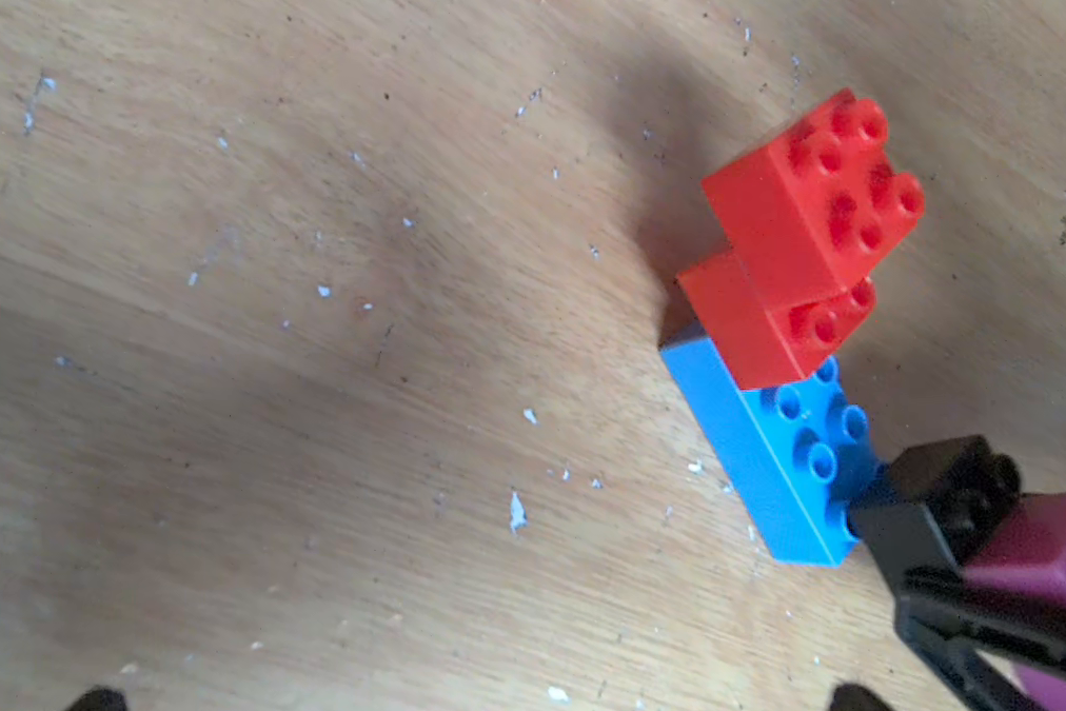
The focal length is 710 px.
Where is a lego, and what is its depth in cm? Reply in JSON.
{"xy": [812, 203], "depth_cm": 14.4}
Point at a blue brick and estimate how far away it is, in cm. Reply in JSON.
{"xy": [791, 440], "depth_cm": 18.0}
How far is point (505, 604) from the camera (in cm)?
15.9
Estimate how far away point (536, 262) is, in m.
0.18
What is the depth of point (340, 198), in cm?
16.0
